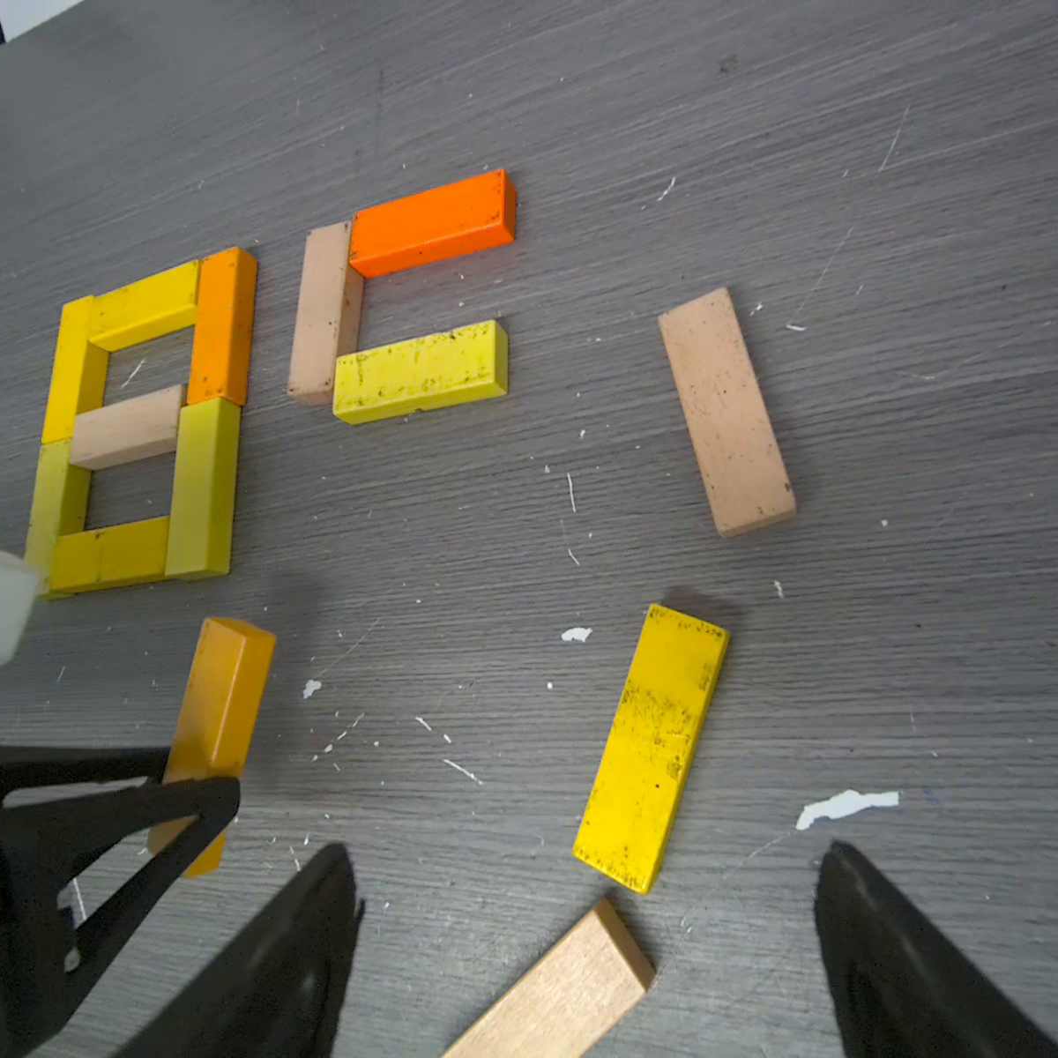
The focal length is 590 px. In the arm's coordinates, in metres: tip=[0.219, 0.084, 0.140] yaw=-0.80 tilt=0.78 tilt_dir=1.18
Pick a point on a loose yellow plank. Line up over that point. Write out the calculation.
Loose yellow plank: pixel (652, 743)
Spot straight below the gripper: (737, 770)
Offset right in the picture ≈ -0.027 m
Offset up in the picture ≈ 0.008 m
Picture right, in the arm's axes = (cos(yaw), sin(yaw)) = (cos(-0.80), sin(-0.80)) = (0.697, -0.717)
Picture up, in the arm's axes = (-sin(yaw), cos(yaw)) = (0.717, 0.697)
Move = offset right × picture right + offset up × picture up = -0.027 × (0.697, -0.717) + 0.008 × (0.717, 0.697) = (-0.013, 0.025) m
Goal = tip + move = (0.219, 0.084) + (-0.013, 0.025) = (0.206, 0.109) m
Length of the move = √((-0.013)² + 0.025²) = 0.028 m
Lined up to begin with (within 0.02 m)? 0.028 ≥ 0.02, so no
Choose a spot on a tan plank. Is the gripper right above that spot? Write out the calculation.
Tan plank: pixel (569, 989)
Spot straight below the gripper: (737, 770)
Offset right in the picture ≈ -0.060 m
Offset up in the picture ≈ -0.070 m
Picture right, in the arm's axes = (cos(yaw), sin(yaw)) = (cos(-0.80), sin(-0.80)) = (0.697, -0.717)
Picture up, in the arm's axes = (-sin(yaw), cos(yaw)) = (0.717, 0.697)
Move = offset right × picture right + offset up × picture up = -0.060 × (0.697, -0.717) + (-0.070) × (0.717, 0.697) = (-0.092, -0.006) m
Goal = tip + move = (0.219, 0.084) + (-0.092, -0.006) = (0.127, 0.078) m
Length of the move = √((-0.092)² + (-0.006)²) = 0.092 m
Lined up (within 0.02 m)? 0.092 ≥ 0.02, so no
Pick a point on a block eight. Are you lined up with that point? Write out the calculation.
Block eight: pixel (211, 486)
Spot straight below the gripper: (737, 770)
Offset right in the picture ≈ -0.268 m
Offset up in the picture ≈ 0.123 m
Picture right, in the arm's axes = (cos(yaw), sin(yaw)) = (cos(-0.80), sin(-0.80)) = (0.697, -0.717)
Picture up, in the arm's axes = (-sin(yaw), cos(yaw)) = (0.717, 0.697)
Move = offset right × picture right + offset up × picture up = -0.268 × (0.697, -0.717) + 0.123 × (0.717, 0.697) = (-0.099, 0.278) m
Goal = tip + move = (0.219, 0.084) + (-0.099, 0.278) = (0.120, 0.362) m
Length of the move = √((-0.099)² + 0.278²) = 0.295 m
Lined up (within 0.02 m)? 0.295 ≥ 0.02, so no
